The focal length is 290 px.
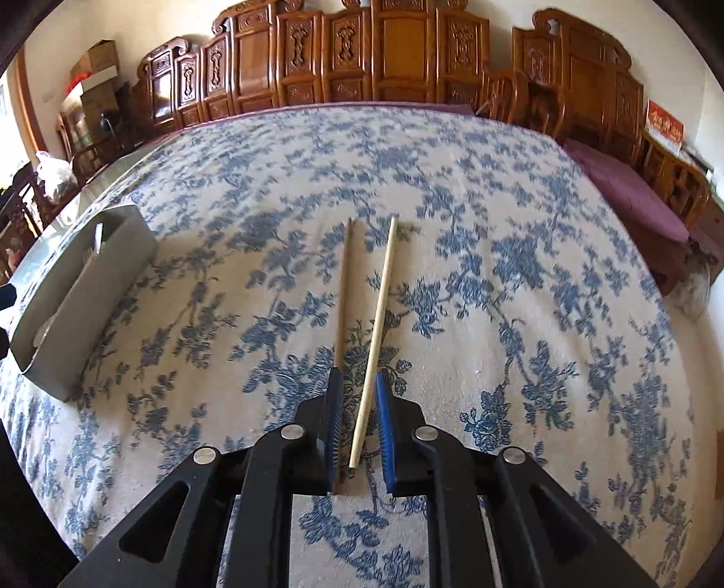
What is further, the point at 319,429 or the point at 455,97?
the point at 455,97

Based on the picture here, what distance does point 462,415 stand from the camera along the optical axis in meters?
0.136

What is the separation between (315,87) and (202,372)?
130.7 centimetres

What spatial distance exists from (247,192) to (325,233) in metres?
0.136

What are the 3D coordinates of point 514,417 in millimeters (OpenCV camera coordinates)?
(85, 67, 131)

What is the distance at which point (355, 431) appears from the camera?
13.1cm

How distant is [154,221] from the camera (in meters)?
0.291

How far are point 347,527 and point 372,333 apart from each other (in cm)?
11.2

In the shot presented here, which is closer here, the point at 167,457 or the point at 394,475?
the point at 394,475

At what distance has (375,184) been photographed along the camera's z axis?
0.289 meters

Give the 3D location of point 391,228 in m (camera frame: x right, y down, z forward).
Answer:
(0.024, -0.054, 0.230)

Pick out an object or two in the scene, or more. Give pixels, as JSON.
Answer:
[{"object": "tray", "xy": [83, 297]}, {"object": "purple cushioned bench", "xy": [637, 195]}]

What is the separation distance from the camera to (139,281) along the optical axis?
0.219 m

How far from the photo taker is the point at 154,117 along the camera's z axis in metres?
1.190

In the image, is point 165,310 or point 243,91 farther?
point 243,91

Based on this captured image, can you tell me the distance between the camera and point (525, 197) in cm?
27.4

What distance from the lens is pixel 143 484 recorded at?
0.344 ft

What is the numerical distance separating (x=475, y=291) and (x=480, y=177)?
0.189 m
